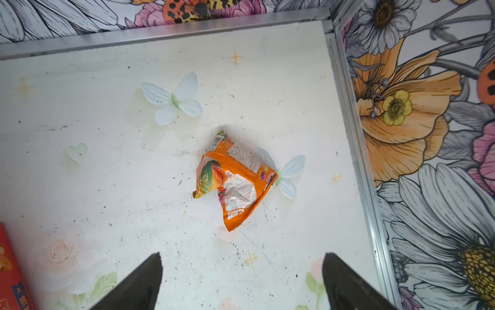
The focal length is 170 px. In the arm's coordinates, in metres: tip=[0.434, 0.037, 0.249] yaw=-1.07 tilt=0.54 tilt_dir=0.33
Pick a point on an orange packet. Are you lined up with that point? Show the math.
Orange packet: at (231, 171)
Going straight down, the gripper lands at: (229, 205)
Error right in the image ~ 0.002 m
Error up in the image ~ 0.050 m
Image right, in the arm's axes = (cos(yaw), sin(yaw)) = (cos(-1.07), sin(-1.07)) = (0.480, -0.877)
Image up, in the arm's axes = (-sin(yaw), cos(yaw)) = (0.877, 0.480)
Move = error right * image right + error up * image up = 0.002 * (0.480, -0.877) + 0.050 * (0.877, 0.480) = (0.045, 0.022) m
Target = tip + move = (0.434, 0.037) + (0.045, 0.022) = (0.479, 0.059) m
Length of the move = sqrt(0.045**2 + 0.022**2) = 0.050 m
Lined up (within 0.02 m)? 0.050 >= 0.02, so no
